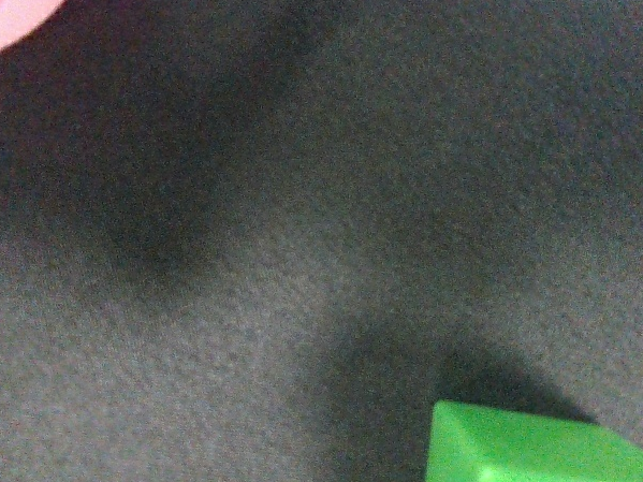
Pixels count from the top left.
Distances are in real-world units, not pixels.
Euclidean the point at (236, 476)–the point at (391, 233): 5 cm.
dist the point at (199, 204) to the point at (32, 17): 4 cm.
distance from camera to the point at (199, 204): 12 cm.
